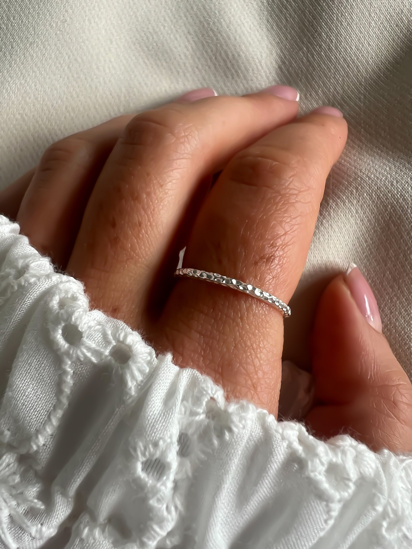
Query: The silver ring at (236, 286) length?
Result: 2.0 cm.
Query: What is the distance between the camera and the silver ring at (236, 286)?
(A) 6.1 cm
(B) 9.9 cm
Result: B
